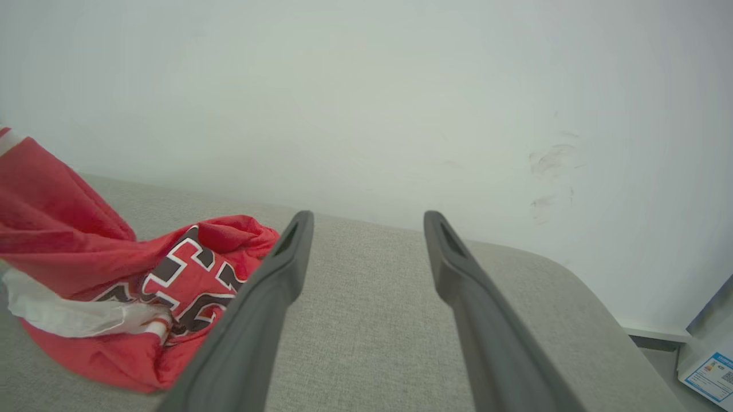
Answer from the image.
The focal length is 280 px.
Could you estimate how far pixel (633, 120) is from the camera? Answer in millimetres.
512 mm
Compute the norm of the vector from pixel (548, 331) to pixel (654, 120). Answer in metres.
0.511 m
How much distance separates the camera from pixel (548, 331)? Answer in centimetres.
29.6 cm
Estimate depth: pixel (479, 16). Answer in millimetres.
480 mm
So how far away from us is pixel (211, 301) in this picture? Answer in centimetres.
20.4 cm
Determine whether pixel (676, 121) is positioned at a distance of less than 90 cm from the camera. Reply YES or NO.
YES
